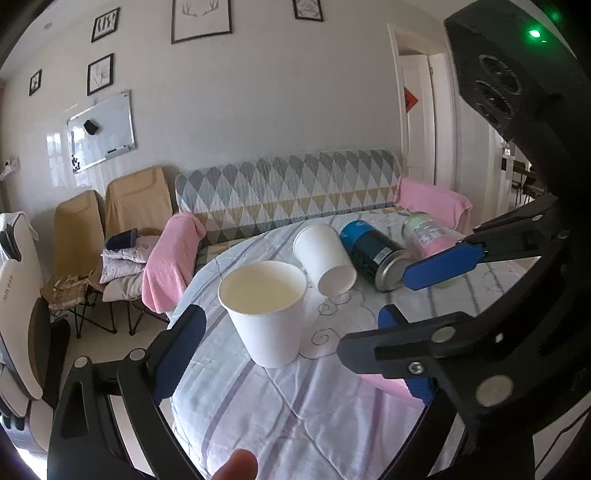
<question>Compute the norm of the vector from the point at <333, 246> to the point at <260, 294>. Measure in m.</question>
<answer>Approximately 0.137 m</answer>
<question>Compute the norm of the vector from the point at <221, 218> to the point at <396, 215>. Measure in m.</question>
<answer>Approximately 1.014 m</answer>
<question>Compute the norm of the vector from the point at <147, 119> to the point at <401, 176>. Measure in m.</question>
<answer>Approximately 1.830 m</answer>
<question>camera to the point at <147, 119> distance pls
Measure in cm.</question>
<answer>Approximately 108.8 cm</answer>
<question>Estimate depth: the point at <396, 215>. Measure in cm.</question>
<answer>Approximately 48.9 cm</answer>
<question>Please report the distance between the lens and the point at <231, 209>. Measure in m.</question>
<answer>Approximately 1.274 m</answer>
